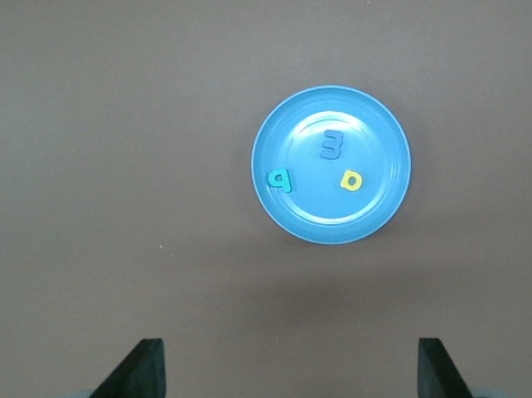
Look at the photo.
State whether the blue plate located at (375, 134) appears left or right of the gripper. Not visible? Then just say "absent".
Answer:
Right, judging by the image.
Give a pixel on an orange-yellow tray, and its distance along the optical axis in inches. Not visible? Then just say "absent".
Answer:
absent
